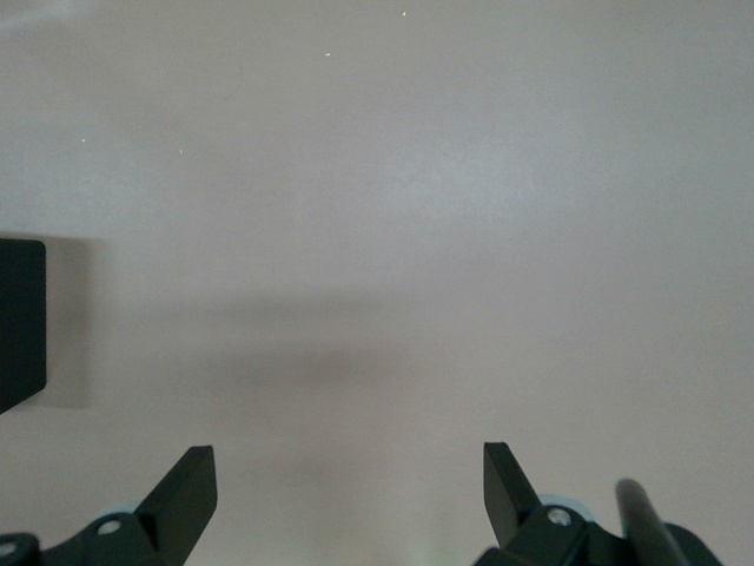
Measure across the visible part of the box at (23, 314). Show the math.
Physical size ≈ 22.4 cm
Edge pixels: (23, 239), (23, 401)
Size in the image = 401 - 239 = 162 px
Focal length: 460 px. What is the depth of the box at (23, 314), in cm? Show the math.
Depth = focal length · physical size / size in the image = 460 · 22.4 / 162 = 63.6 cm
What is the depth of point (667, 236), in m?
0.616
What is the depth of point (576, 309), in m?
0.632
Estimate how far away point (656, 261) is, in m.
0.620
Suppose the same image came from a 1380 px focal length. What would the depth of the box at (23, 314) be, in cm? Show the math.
Depth = focal length · physical size / size in the image = 1380 · 22.4 / 162 = 190.8 cm
